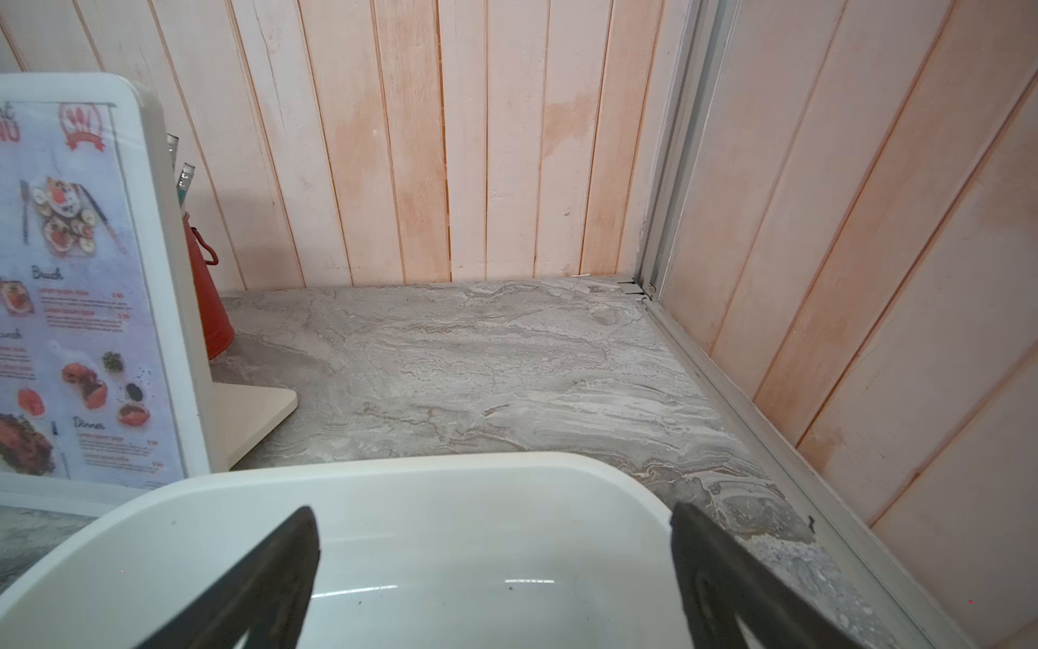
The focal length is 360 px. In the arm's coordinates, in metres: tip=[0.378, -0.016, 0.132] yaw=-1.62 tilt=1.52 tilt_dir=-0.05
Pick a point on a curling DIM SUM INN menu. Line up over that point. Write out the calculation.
Curling DIM SUM INN menu: pixel (84, 397)
Spot straight below the gripper: below the image
Offset right in the image ~ -0.238 m
Offset up in the image ~ 0.098 m
Image right, in the arm's axes = (cos(yaw), sin(yaw)) = (cos(-1.62), sin(-1.62)) = (-0.049, -0.999)
Image up, in the arm's axes = (-sin(yaw), cos(yaw)) = (0.999, -0.049)
Move = offset right * image right + offset up * image up = -0.238 * (-0.049, -0.999) + 0.098 * (0.999, -0.049) = (0.110, 0.233) m
Target = tip + move = (0.378, -0.016) + (0.110, 0.233) = (0.488, 0.217) m
Distance to move = sqrt(0.110**2 + 0.233**2) = 0.258 m
Lined up before the move (within 0.02 m)? 0.258 >= 0.02, so no
